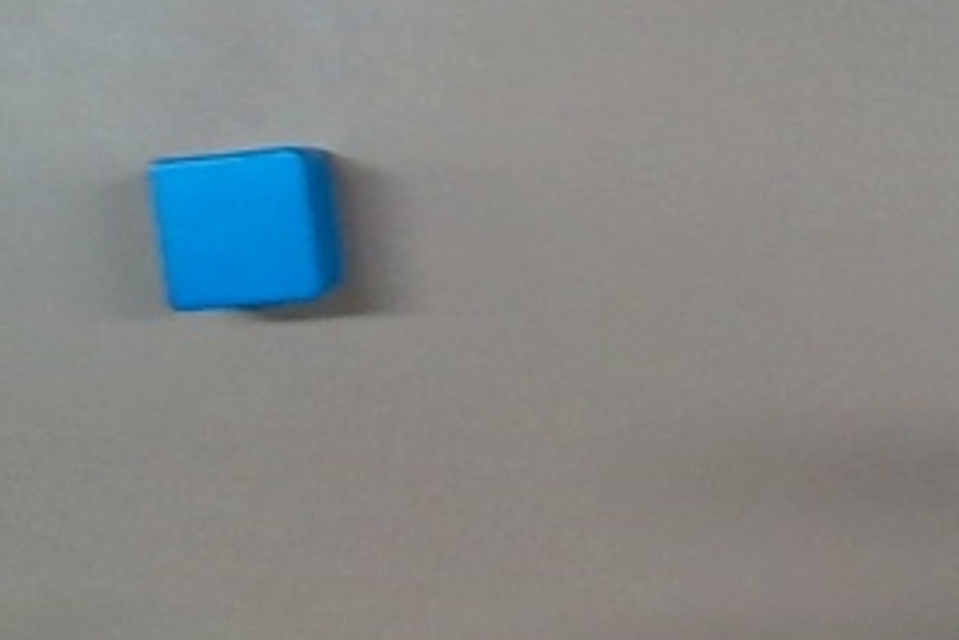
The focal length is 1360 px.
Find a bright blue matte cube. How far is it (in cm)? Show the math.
Pixel: (250, 218)
Edges: (159, 238), (333, 220)
Apparent size = √((333 − 159)² + (238 − 220)²) = 175 px
Actual size ≈ 5.6 cm
Depth = focal length × actual size / apparent size = 1360 × 5.6 / 175 = 43.5 cm
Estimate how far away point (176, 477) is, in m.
0.500
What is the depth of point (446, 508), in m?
0.504
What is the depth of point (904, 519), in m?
0.507
